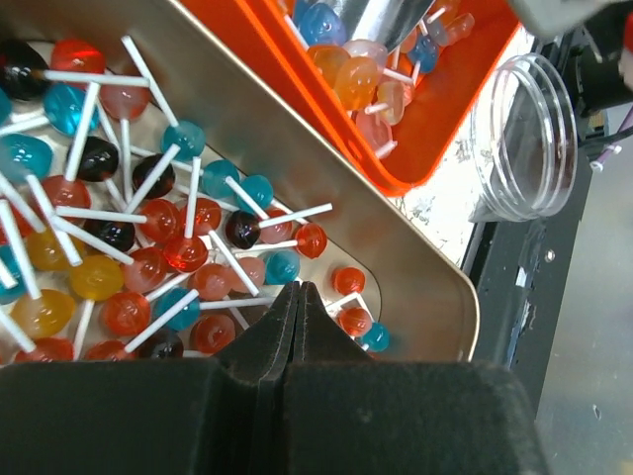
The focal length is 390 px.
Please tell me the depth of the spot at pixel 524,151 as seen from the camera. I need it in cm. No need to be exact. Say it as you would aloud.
twenty-nine centimetres
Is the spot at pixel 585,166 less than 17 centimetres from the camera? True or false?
false
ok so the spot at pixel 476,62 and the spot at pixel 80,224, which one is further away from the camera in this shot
the spot at pixel 476,62
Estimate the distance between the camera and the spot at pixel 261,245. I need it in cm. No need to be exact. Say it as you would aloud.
sixteen centimetres
